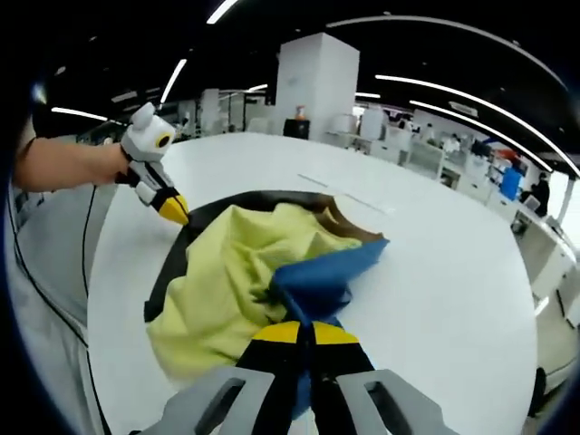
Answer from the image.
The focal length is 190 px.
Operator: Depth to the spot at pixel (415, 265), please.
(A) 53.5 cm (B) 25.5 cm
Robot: (B)
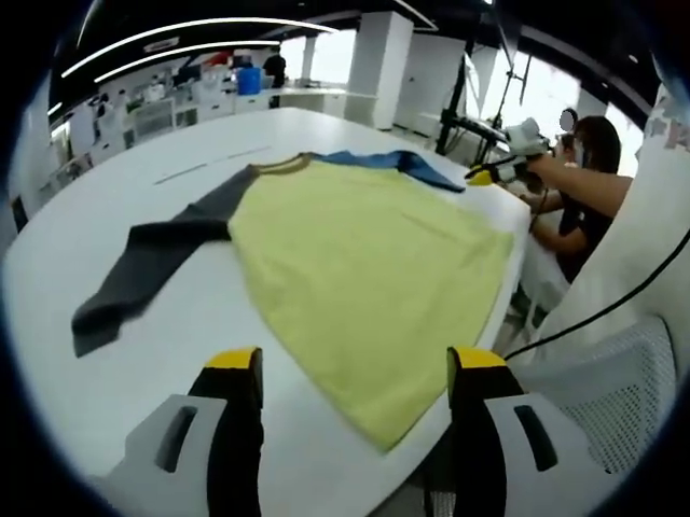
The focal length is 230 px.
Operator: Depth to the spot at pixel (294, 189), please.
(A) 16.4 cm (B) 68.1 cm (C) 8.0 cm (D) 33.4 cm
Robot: (D)
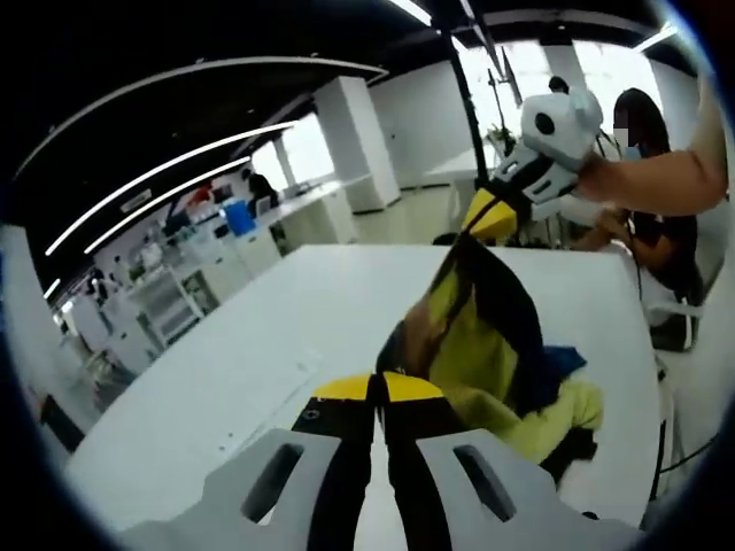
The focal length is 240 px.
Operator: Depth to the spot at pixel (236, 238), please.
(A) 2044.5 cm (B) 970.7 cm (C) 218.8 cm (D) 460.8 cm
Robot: (C)
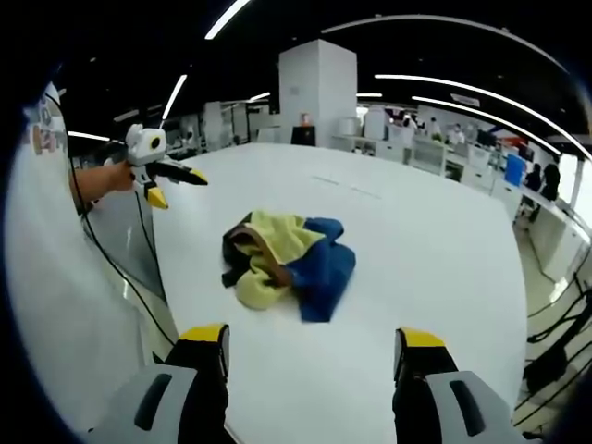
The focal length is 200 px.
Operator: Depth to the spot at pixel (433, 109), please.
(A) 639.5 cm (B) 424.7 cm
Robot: (B)
